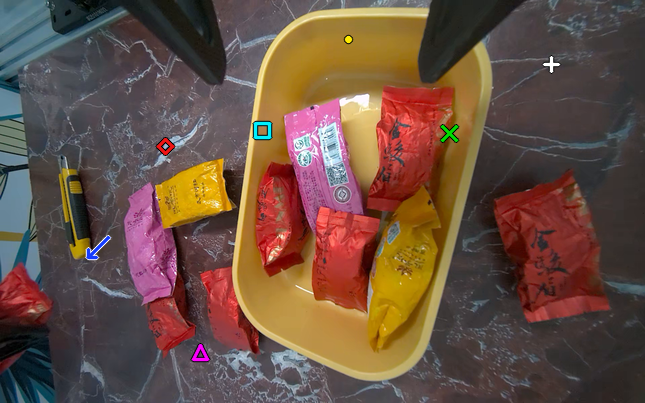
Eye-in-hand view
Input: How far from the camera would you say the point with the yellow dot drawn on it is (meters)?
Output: 0.178 m from the camera.
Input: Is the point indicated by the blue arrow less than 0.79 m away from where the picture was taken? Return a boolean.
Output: true
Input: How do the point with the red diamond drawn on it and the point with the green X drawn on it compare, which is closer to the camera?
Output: The closer one is the point with the green X drawn on it.
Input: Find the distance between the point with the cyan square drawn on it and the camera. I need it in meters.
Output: Close to 0.194 m.
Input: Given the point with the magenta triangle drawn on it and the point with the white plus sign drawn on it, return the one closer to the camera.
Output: Pretty sure it's the point with the white plus sign drawn on it.
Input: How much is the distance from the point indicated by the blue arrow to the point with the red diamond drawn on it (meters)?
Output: About 0.247 m, straight-line.
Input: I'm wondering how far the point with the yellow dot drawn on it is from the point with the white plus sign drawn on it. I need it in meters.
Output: I get 0.159 m.
